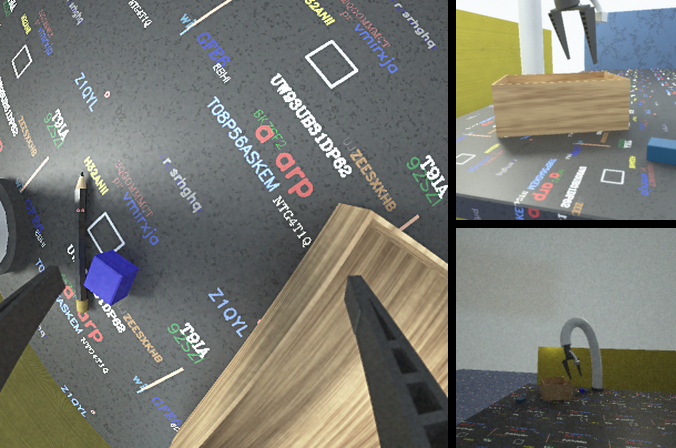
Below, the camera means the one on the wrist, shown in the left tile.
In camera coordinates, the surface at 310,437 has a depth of 20.5 centimetres.
